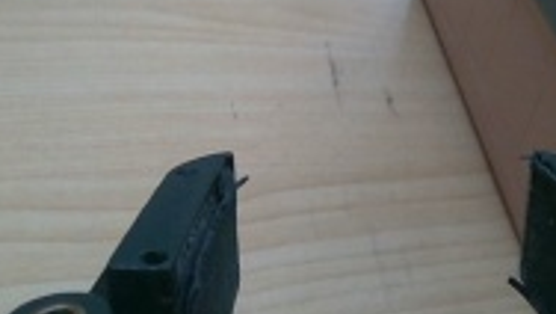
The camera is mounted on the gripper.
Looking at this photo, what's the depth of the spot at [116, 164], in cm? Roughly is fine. 23 cm.
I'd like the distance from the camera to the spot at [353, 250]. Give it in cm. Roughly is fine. 21 cm.
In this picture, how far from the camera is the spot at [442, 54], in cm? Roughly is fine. 29 cm.
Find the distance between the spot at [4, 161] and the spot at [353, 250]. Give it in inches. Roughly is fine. 5 in.
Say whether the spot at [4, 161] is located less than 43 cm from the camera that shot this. Yes.
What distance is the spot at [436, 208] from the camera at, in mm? 226 mm.
